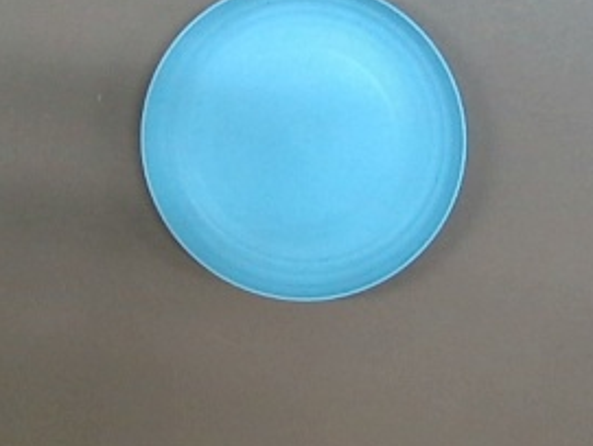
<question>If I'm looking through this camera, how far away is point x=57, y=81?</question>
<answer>From the lens, point x=57, y=81 is about 0.540 m away.</answer>
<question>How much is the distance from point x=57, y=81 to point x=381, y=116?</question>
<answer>Between point x=57, y=81 and point x=381, y=116, the distance is 0.206 m.</answer>
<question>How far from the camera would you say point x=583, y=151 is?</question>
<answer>From the viewpoint of this photo, point x=583, y=151 is 0.527 m away.</answer>
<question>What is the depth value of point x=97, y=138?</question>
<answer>Point x=97, y=138 appears at a camera distance of 0.547 m.</answer>
